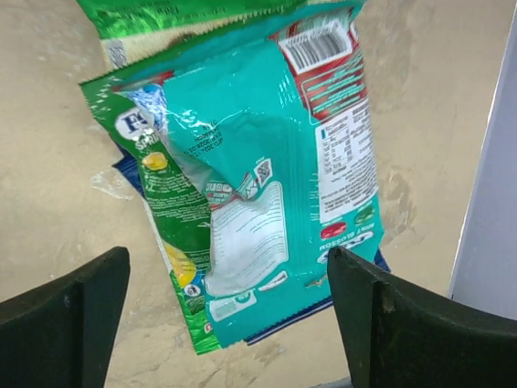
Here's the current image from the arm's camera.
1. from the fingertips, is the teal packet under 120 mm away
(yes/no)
Yes
